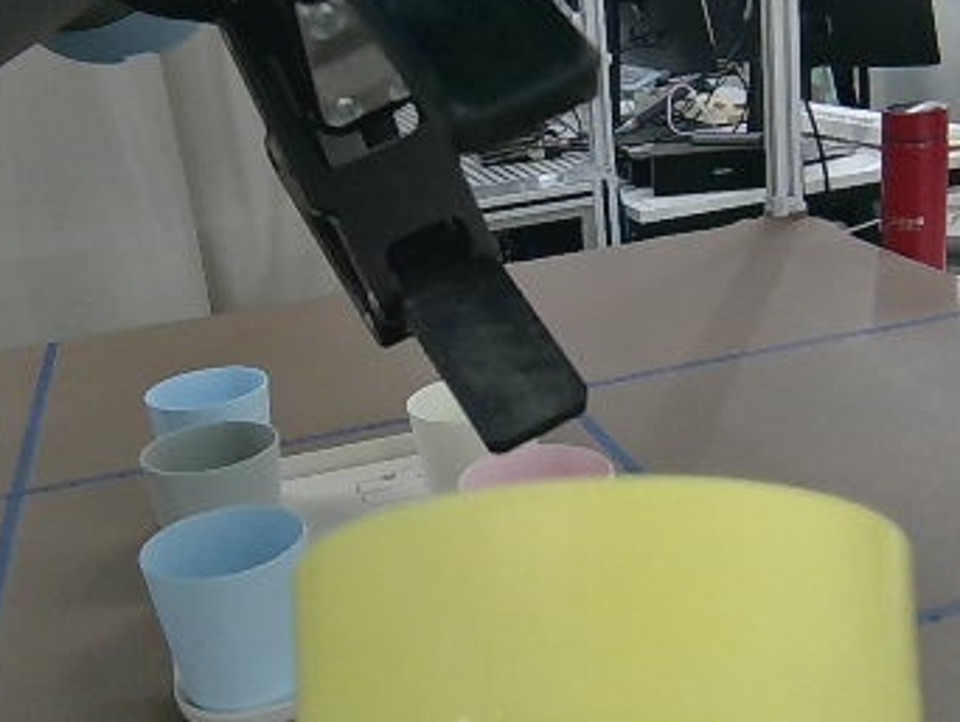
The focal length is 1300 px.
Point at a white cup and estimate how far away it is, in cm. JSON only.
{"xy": [211, 464], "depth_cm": 74.6}
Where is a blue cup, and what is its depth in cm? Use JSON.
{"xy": [200, 549], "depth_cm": 62.2}
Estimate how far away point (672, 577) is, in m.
0.111
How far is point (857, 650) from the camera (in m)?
0.119
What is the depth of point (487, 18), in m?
0.240
